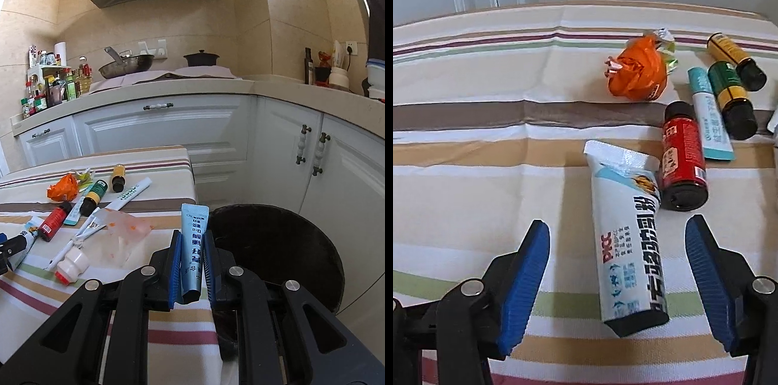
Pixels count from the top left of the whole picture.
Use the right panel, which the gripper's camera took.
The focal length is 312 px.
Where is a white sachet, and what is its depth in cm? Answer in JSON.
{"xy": [625, 240], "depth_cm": 11.5}
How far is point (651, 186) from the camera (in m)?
0.15
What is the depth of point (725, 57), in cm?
26.1
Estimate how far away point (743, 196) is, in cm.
16.8
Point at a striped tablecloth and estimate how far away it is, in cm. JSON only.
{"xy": [410, 164], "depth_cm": 17.7}
